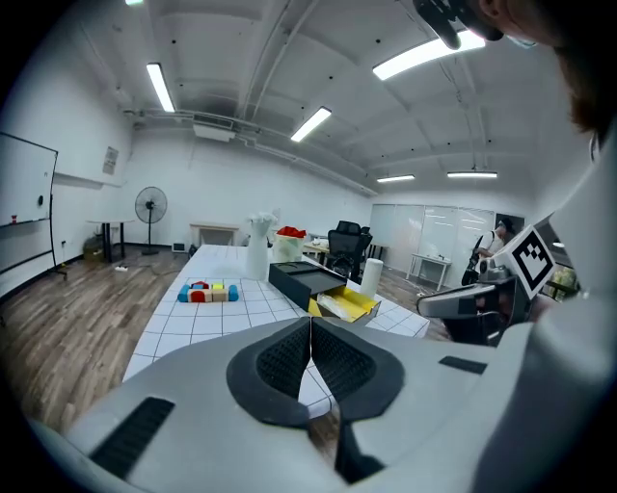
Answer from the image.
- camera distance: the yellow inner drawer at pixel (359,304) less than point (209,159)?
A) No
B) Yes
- B)
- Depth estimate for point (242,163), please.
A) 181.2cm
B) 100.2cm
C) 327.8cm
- C)
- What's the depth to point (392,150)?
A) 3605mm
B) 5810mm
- A)
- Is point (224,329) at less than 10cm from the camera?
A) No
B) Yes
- A)
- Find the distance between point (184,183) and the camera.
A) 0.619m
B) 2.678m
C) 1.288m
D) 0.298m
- B)
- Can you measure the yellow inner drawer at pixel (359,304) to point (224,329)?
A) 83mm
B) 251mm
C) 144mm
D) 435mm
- D)
